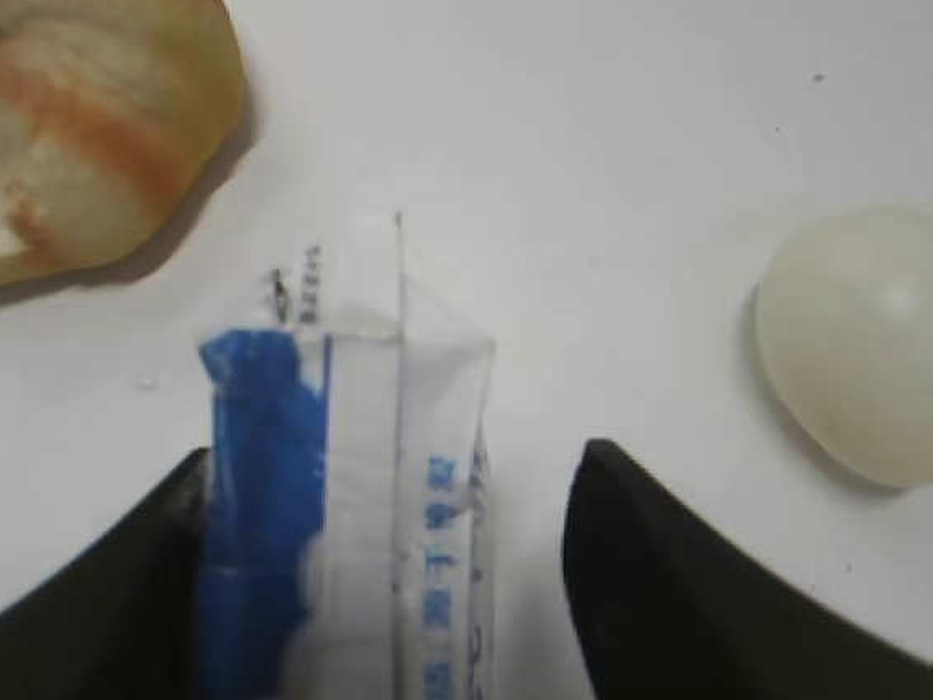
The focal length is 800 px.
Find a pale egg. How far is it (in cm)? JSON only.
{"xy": [850, 341], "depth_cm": 16.2}
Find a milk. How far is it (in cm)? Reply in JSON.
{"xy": [353, 523], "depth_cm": 8.8}
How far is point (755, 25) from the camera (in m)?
0.216
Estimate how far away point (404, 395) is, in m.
0.091
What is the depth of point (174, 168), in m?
0.189
